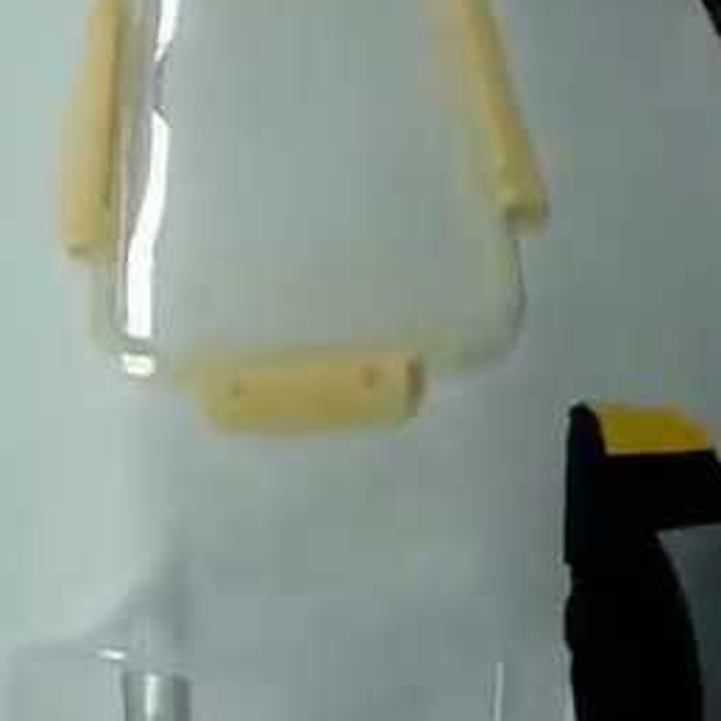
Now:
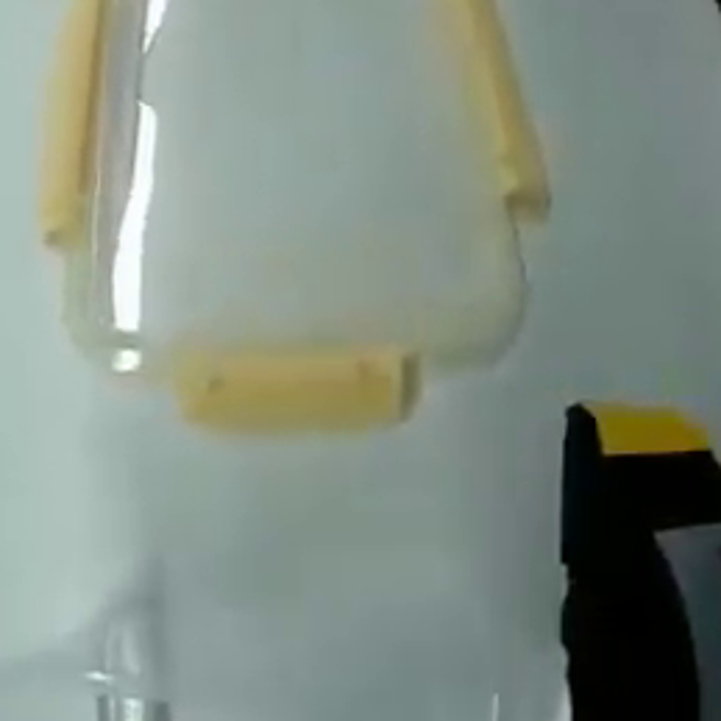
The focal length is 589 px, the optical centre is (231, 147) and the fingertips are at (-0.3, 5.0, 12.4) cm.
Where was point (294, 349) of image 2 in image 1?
[305, 355]
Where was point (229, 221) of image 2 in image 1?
[241, 233]
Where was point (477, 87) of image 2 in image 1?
[478, 107]
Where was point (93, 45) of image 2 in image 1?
[112, 69]
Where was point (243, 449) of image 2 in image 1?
[259, 448]
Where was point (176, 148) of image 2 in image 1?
[188, 164]
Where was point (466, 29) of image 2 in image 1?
[469, 52]
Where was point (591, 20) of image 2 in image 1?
[588, 39]
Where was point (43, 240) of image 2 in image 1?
[66, 254]
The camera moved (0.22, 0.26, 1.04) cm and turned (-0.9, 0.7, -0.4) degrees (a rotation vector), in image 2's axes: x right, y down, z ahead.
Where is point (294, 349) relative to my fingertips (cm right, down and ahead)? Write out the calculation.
Same point in image 1: (305, 355)
Lens distortion: small
With the camera's turn undone = (305, 355) rotated by (0.9, -0.7, 0.4) degrees = (296, 345)
Parallax in y = 345 − 349 = -4 px, too small to triangulate
Depth by eye ≈ 16.1 cm
Right of the camera ≈ 1.8 cm
Down from the camera ≈ 5.8 cm
Offset = (right, down, depth) − fingertips = (1.8, 5.8, 16.1) − (-0.3, 5.0, 12.4) = (2.1, 0.8, 3.7) cm
If I closed now, would that point be between the fingertips? no
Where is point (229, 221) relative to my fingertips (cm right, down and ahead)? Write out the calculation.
Same point in image 1: (241, 233)
Lens distortion: small
With the camera's turn undone = (241, 233) rotated by (0.9, -0.7, 0.4) degrees = (233, 224)
Parallax in x = 233 − 229 = 4 px, too small to triangulate
Depth by eye ≈ 18.2 cm
Right of the camera = (x − centre x) × depth ÷ focal length = (229 − 231) × 18.2 ÷ 589 = -0.1 cm
Down from the camera = (y − centre y) × depth ÷ focal length = (221 − 147) × 18.2 ÷ 589 = 2.3 cm
Offset = (right, down, depth) − fingertips = (-0.1, 2.3, 18.2) − (-0.3, 5.0, 12.4) = (0.2, -2.7, 5.8) cm
If I closed now, would that point be between the fingertips? no
